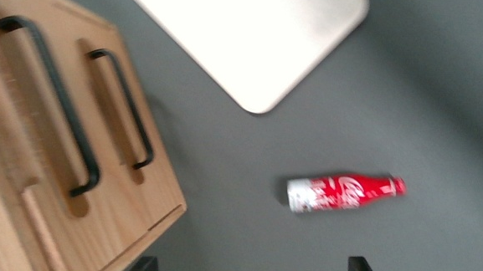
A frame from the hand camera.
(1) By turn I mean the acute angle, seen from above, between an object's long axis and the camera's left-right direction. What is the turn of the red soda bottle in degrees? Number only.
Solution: 7
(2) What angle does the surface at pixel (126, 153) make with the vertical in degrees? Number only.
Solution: 1
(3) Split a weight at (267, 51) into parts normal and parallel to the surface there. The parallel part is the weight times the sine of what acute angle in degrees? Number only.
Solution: 0
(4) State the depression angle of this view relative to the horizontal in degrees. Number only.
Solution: 81
